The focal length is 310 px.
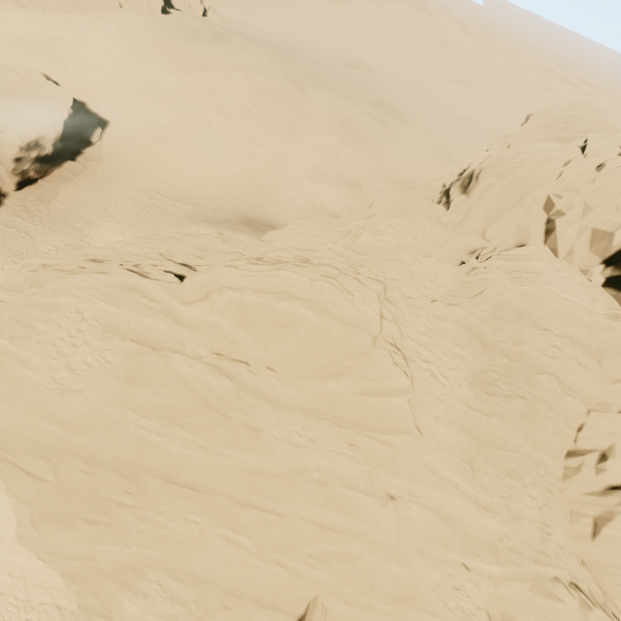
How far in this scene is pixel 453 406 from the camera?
12.7m

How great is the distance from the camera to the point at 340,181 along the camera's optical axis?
39.8 meters

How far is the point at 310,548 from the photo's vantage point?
1094 centimetres

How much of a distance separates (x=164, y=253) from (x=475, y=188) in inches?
882

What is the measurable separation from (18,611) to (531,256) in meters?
33.5

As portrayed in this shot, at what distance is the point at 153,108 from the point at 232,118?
8.33m

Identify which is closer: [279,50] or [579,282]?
[579,282]

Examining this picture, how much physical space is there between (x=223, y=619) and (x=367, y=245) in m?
18.7

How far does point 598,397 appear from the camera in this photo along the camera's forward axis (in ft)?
50.8

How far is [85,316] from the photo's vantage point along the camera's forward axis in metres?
13.4

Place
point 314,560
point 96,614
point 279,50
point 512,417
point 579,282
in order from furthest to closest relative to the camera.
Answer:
point 279,50
point 579,282
point 96,614
point 512,417
point 314,560

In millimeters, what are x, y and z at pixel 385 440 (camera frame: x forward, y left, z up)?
(11484, -2781, -4791)

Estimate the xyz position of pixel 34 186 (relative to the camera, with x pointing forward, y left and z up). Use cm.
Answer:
(2742, 2438, 1093)

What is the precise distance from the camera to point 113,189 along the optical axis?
96.1ft

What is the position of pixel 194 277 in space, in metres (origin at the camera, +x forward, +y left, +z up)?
(13.45, 5.02, 1.41)

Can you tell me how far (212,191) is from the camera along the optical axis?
32.7 m

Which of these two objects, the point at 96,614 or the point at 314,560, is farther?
the point at 96,614

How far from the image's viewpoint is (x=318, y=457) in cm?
1149

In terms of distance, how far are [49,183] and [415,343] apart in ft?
111

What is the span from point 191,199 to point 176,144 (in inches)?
281

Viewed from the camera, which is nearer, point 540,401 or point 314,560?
point 314,560

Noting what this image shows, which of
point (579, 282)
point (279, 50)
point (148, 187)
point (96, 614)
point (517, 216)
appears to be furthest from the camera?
point (279, 50)

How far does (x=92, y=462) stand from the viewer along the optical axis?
11.9 meters
